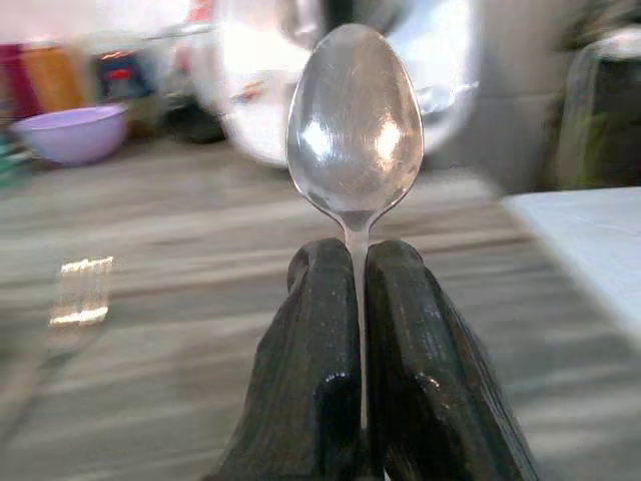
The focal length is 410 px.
The point at column 495, row 294 has a depth from the camera of 23.4 cm.
The point at column 382, row 141 and the spoon located at column 355, row 125 sit about 0.9 cm from each other.
The camera sees the spoon located at column 355, row 125 at a depth of 11.7 cm.
Comparing how far the point at column 299, row 118 and the point at column 550, row 241 are from the camera, the farther is the point at column 550, row 241.
Of the point at column 99, row 421 and the point at column 382, row 141, the one sitting further away is the point at column 99, row 421.
